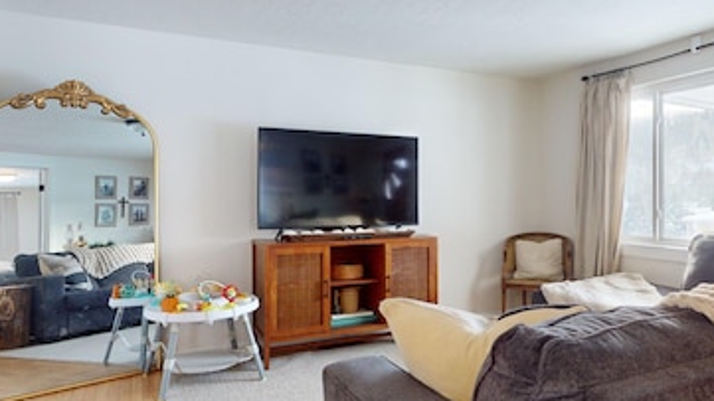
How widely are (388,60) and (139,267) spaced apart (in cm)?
221

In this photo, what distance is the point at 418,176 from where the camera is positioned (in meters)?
4.09

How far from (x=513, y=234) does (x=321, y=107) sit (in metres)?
1.98

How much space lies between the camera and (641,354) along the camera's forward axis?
83cm

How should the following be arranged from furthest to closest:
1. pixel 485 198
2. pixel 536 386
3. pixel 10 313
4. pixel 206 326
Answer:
pixel 485 198
pixel 206 326
pixel 10 313
pixel 536 386

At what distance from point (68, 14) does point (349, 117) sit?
5.85ft

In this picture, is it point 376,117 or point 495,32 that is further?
point 376,117

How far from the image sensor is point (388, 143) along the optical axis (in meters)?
3.93

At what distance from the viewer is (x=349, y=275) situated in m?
3.70

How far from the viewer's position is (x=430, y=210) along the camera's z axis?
168 inches

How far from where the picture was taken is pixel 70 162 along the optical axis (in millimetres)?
3377

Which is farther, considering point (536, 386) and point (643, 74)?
point (643, 74)

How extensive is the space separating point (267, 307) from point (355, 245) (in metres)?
0.73

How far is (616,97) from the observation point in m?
3.72

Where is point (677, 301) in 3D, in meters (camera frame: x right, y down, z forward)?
(0.64, 0.20, 1.00)

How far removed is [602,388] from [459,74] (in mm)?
3875

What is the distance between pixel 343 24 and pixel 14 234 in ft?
6.93

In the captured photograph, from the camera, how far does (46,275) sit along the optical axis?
3305 millimetres

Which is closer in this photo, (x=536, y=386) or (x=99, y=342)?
(x=536, y=386)

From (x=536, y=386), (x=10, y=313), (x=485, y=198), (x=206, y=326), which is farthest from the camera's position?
(x=485, y=198)

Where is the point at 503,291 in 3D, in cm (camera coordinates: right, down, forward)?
(118, 72, 417)

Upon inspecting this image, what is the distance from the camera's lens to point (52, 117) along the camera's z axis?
332 cm

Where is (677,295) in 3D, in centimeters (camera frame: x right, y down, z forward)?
(65, 19, 101)
